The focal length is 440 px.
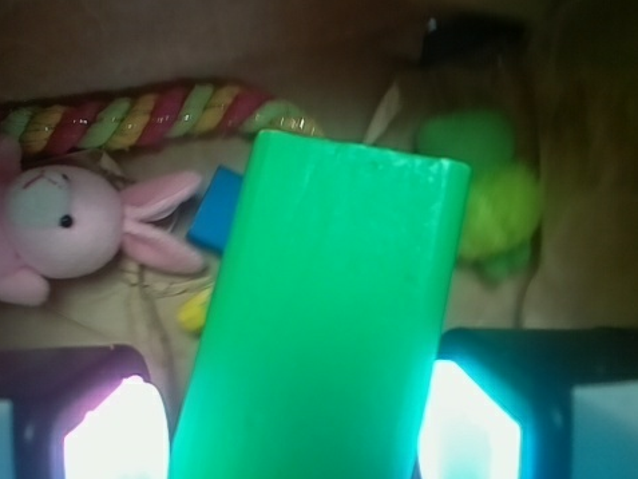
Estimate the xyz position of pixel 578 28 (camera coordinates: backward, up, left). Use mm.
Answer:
(-164, 78, -98)

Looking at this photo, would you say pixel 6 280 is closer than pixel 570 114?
Yes

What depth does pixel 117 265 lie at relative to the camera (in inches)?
6.27

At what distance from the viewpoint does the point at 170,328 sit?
0.163m

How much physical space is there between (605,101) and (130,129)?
0.565ft

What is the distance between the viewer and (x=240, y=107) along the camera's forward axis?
6.39 inches

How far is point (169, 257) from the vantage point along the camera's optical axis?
155 mm

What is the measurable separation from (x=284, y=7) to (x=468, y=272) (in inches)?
5.28

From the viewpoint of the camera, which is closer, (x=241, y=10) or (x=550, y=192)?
(x=241, y=10)

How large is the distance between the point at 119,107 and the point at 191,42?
34 millimetres

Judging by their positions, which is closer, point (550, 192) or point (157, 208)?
point (157, 208)

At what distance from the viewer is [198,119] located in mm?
158

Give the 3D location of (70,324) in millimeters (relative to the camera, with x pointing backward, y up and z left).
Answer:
(-157, -33, 93)

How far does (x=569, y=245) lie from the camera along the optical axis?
19.3 cm

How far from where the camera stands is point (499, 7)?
170mm

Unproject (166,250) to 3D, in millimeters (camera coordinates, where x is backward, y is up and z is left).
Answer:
(-154, -4, 54)

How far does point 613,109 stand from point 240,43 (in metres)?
0.139

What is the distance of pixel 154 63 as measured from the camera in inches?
5.70

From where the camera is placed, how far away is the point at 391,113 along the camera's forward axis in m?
0.189

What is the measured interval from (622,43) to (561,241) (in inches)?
3.20

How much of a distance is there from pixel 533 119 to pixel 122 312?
7.24 inches
